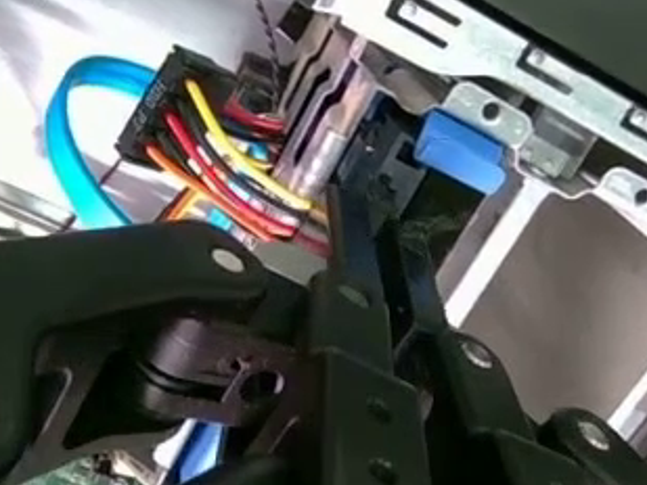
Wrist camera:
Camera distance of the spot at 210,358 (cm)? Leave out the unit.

11.2

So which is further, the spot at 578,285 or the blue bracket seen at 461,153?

spot at 578,285

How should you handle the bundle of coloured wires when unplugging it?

Grip the connector body and pull it straight out gently, rather than tugging on the wires.

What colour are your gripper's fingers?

Black

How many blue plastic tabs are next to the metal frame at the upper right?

One

